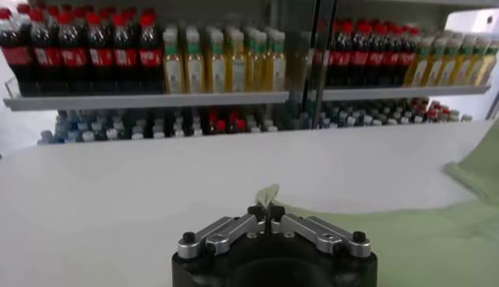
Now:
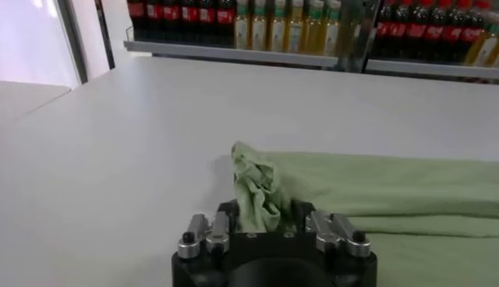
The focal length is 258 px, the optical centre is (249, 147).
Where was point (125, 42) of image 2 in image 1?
[7, 100]
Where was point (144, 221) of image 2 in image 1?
out of view
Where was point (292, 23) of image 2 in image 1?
[234, 59]
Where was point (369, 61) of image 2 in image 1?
[324, 91]
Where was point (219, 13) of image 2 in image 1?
[142, 54]
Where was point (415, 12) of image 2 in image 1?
[355, 40]
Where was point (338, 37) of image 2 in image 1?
[286, 70]
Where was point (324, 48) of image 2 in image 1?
[273, 84]
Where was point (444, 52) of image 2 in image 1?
[386, 77]
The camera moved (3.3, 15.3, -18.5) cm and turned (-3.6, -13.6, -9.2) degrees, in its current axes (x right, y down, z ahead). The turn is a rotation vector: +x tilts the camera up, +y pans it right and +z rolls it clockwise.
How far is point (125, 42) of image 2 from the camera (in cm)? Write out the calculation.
In image 1: (7, 100)
Lens distortion: small
Corrected for the turn = (7, 100) rotated by (3.6, 13.6, 9.2) degrees = (109, 64)
Shift in y = 64 - 42 = 22 px
Pixels from centre = 64 - 147 = -83 px
Depth = (focal length * move down - pixels from centre * move ahead) / shift = (258 * 15.3 - (-83) * (-18.5)) / 22 = (3947.4 - 1535.5) / 22 = 2411.9 / 22 = 109.6 cm
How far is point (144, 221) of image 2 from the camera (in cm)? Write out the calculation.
In image 1: out of view, so can't triangulate
Depth by eye: about 22.3 cm
